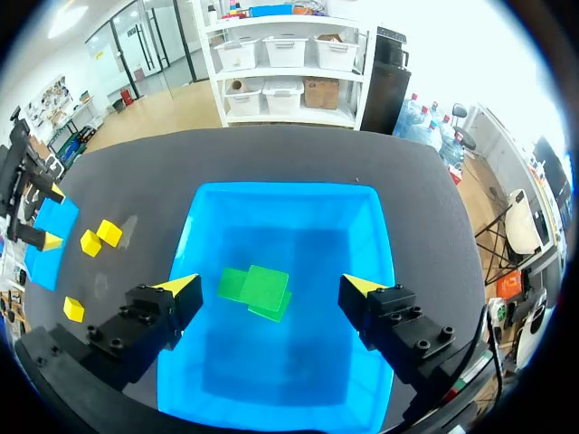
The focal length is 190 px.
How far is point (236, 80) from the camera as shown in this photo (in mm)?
1087

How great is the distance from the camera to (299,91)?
1.162 metres

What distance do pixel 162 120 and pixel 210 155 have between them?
226.5 cm

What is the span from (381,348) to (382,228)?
100 mm

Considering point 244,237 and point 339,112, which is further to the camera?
point 339,112

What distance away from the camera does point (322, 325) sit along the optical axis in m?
0.162

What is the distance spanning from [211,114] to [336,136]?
1.907 metres

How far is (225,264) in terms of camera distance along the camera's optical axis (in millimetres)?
198

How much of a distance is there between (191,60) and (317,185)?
341.3cm

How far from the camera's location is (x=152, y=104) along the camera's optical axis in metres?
2.268

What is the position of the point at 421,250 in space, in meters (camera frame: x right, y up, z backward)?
(0.186, -0.052, -0.195)

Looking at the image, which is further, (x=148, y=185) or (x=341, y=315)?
(x=148, y=185)

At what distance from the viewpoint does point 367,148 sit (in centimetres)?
29.7

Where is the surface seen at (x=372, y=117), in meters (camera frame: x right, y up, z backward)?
(0.745, 0.748, -1.254)

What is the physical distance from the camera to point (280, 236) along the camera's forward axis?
8.36 inches

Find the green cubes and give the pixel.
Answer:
(258, 292)

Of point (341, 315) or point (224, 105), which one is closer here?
point (341, 315)

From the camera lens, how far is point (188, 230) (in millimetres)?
151
